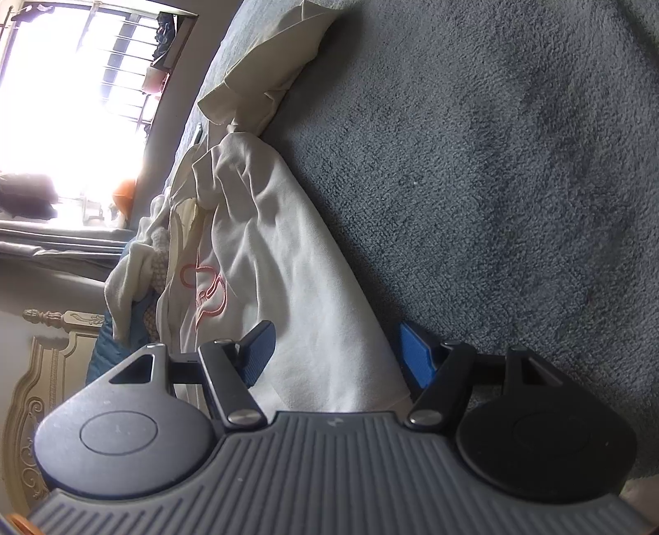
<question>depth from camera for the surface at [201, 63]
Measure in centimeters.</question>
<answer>141.9</answer>
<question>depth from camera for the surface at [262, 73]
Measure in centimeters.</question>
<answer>27.2</answer>
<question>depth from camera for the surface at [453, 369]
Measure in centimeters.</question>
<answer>7.8</answer>
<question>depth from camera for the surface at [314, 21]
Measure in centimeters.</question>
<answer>22.7</answer>
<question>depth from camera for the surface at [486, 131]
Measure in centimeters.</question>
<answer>13.0</answer>
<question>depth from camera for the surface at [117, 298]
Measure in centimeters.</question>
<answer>58.0</answer>
